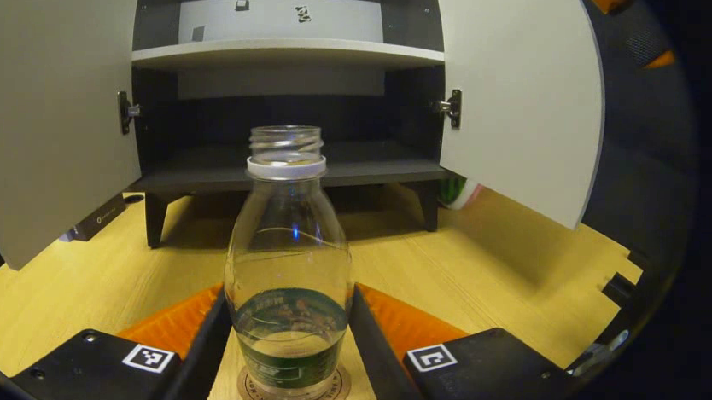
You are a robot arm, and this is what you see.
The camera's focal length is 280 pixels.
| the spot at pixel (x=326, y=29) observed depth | 0.509 metres. |
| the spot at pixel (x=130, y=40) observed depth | 0.192 metres. |
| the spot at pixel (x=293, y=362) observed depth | 0.112 metres. |
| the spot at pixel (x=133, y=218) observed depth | 0.403 metres. |
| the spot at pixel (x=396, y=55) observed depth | 0.331 metres. |
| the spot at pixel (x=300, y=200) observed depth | 0.107 metres. |
